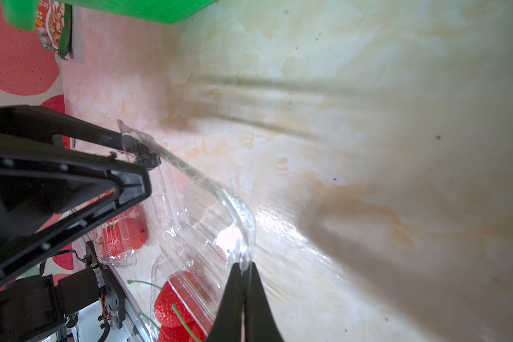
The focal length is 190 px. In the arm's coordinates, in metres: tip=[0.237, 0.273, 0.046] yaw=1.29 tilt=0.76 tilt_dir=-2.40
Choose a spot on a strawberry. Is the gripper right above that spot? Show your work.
Strawberry: at (165, 315)
Going straight down, the gripper lands at: (276, 247)
Gap right in the picture ~ -0.086 m
Gap up in the picture ~ -0.072 m
Picture right, in the arm's axes = (cos(yaw), sin(yaw)) = (cos(1.29), sin(1.29)) = (0.277, 0.961)
Picture up, in the arm's axes = (-sin(yaw), cos(yaw)) = (-0.961, 0.277)
Move = gap right * picture right + gap up * picture up = -0.086 * (0.277, 0.961) + (-0.072) * (-0.961, 0.277) = (0.045, -0.103) m
Target = tip + move = (0.237, 0.273) + (0.045, -0.103) = (0.282, 0.170) m
Distance to move = sqrt(0.045**2 + (-0.103)**2) = 0.112 m
Lined up (within 0.02 m)? 0.112 >= 0.02, so no
